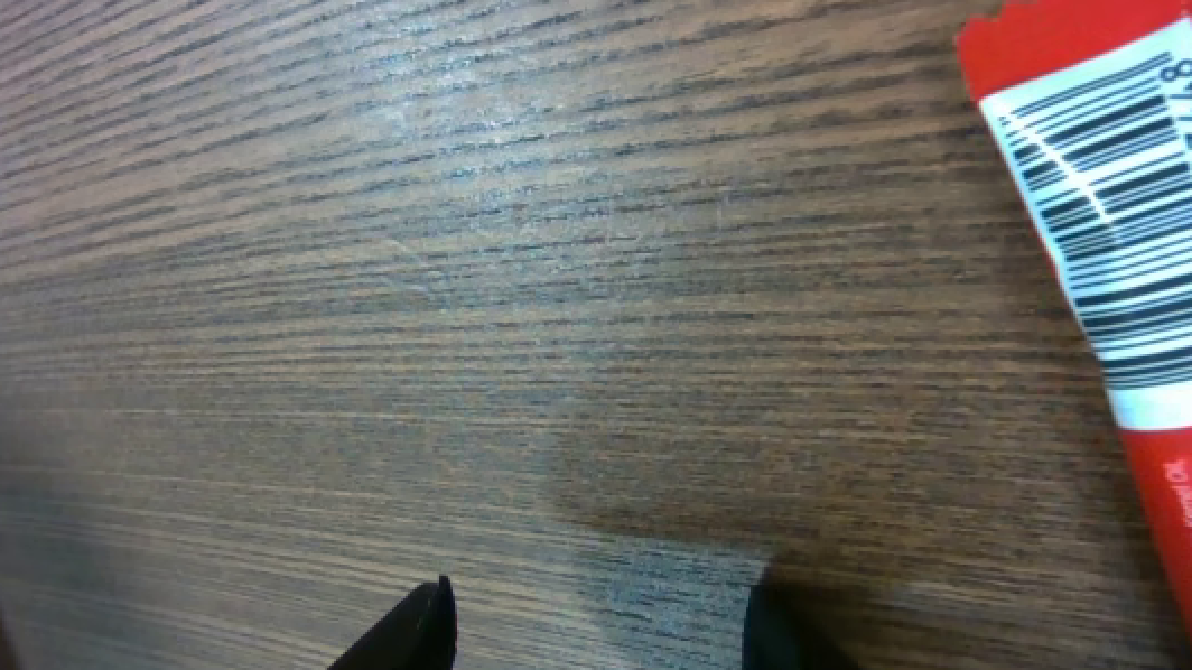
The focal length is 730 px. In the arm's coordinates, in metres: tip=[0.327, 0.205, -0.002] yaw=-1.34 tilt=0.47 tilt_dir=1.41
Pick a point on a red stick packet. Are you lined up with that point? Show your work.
Red stick packet: pixel (1148, 75)
Where the gripper would land: (631, 579)
Gap right in the picture ≈ 0.049 m
Gap up in the picture ≈ 0.064 m
Picture right, in the arm's axes = (cos(yaw), sin(yaw)) = (cos(-1.34), sin(-1.34)) = (0.229, -0.973)
Picture up, in the arm's axes = (-sin(yaw), cos(yaw)) = (0.973, 0.229)
Move = gap right · picture right + gap up · picture up = 0.049 · (0.229, -0.973) + 0.064 · (0.973, 0.229) = (0.073, -0.033) m
Target = tip + move = (0.327, 0.205) + (0.073, -0.033) = (0.400, 0.172) m
Length of the move = √(0.073² + (-0.033)²) = 0.080 m
Lined up (within 0.02 m)? 0.080 ≥ 0.02, so no
